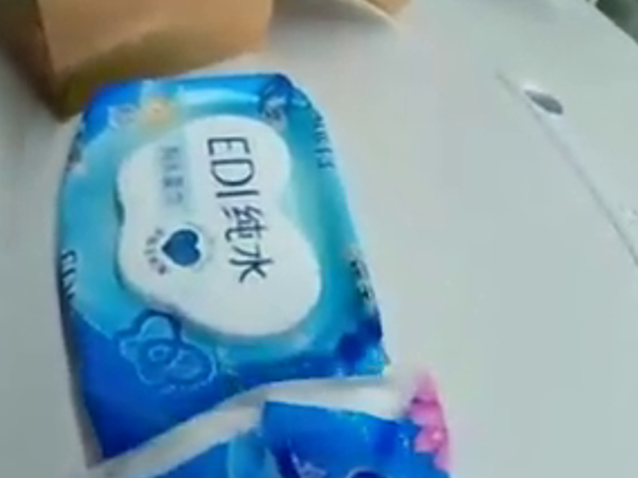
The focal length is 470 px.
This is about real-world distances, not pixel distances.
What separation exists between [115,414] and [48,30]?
208 mm

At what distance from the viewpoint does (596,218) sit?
11.86 inches

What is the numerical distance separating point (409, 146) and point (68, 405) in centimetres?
23.6

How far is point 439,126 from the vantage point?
1.032 feet

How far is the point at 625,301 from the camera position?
25.8cm

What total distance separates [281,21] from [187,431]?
14.55 inches

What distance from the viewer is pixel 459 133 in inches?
12.44

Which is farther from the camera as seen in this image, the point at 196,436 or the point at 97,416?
the point at 97,416

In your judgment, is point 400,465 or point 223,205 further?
point 223,205

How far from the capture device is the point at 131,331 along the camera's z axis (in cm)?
14.5

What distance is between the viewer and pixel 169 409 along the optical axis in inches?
5.18

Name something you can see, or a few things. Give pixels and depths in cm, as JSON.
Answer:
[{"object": "thin white strip", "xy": [630, 232], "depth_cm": 30.7}, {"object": "box", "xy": [131, 5], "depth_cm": 23.6}]

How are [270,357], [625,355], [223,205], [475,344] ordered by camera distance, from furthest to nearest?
[625,355], [475,344], [223,205], [270,357]

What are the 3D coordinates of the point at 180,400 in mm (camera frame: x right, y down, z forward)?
(-43, 48, 134)

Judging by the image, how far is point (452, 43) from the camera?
0.422 meters

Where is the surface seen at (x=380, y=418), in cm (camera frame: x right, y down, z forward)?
(1.3, 3.6, 9.0)

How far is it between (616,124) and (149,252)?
1.582ft

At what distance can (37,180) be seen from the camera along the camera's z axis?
22.2 centimetres
